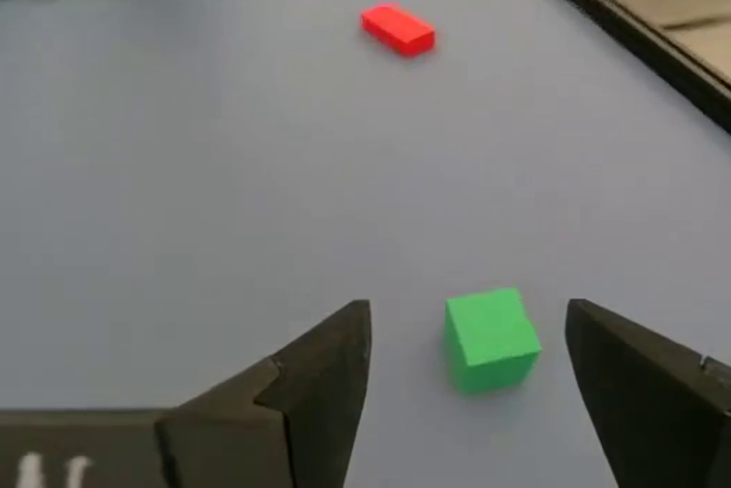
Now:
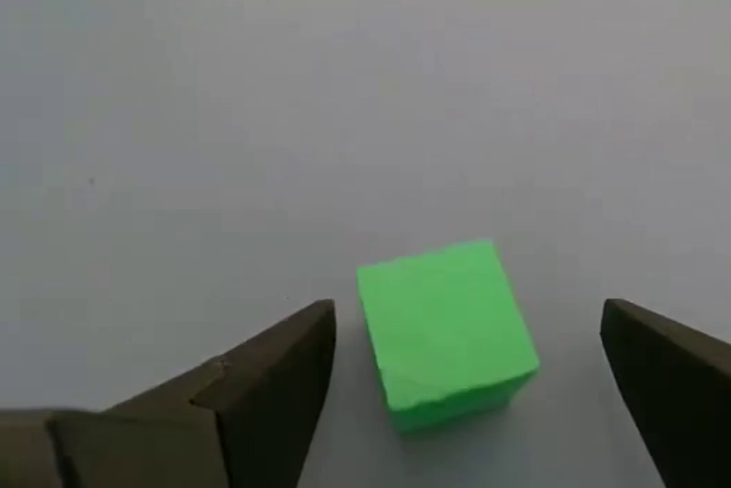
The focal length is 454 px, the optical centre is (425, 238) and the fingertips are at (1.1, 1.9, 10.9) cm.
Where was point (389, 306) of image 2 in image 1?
[466, 314]
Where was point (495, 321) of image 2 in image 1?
[518, 325]
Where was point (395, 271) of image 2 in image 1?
[469, 298]
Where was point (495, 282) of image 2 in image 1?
[518, 306]
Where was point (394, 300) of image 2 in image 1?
[468, 312]
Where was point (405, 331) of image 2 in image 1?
[474, 327]
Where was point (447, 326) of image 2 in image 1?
[495, 326]
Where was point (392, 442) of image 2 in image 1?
[456, 396]
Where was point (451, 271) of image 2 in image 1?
[496, 299]
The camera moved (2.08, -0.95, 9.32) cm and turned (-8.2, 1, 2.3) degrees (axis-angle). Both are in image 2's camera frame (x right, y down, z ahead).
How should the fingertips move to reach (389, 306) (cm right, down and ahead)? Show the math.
Same point in image 1: (466, 314)
Lens distortion: small
With the camera's turn undone = (466, 314) rotated by (8.2, -1, -2.3) degrees = (459, 247)
Disparity in x = 459 - 389 = 70 px
Pixels from centre = 459 - 425 = 34 px
Depth = (focal length * move right - pixels from centre * move ahead) / disparity = (454 * 2.08 - 34 * 9.32) / 70 = (944.32 - 316.88) / 70 = 627.44 / 70 = 9.0 cm
Right of the camera = (x - centre x) * depth / focal length = (389 - 425) * 9.0 / 454 = -0.7 cm
Down from the camera = (y - centre y) * depth / focal length = (306 - 238) * 9.0 / 454 = 1.3 cm
From the fingertips = (right, down, depth) - fingertips = (-0.7, 1.3, 9.0) - (1.1, 1.9, 10.9) = (-1.8, -0.6, -1.9) cm
Between the fingers? maybe
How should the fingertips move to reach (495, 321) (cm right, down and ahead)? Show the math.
Same point in image 1: (518, 325)
Lens distortion: small
With the camera's turn undone = (518, 325) rotated by (8.2, -1, -2.3) degrees = (510, 255)
Disparity in y = 255 - 321 = -66 px
Pixels from centre = 255 - 238 = 17 px
Depth = (focal length * move down - pixels from centre * move ahead) / disparity = (454 * (-0.95) - 17 * 9.32) / (-66) = (-431.3 - 158.44) / (-66) = -589.74 / (-66) = 8.9 cm
Right of the camera = (x - centre x) * depth / focal length = (495 - 425) * 8.9 / 454 = 1.4 cm
Down from the camera = (y - centre y) * depth / focal length = (321 - 238) * 8.9 / 454 = 1.6 cm
From the fingertips = (right, down, depth) - fingertips = (1.4, 1.6, 8.9) - (1.1, 1.9, 10.9) = (0.3, -0.3, -2.0) cm
Between the fingers? yes
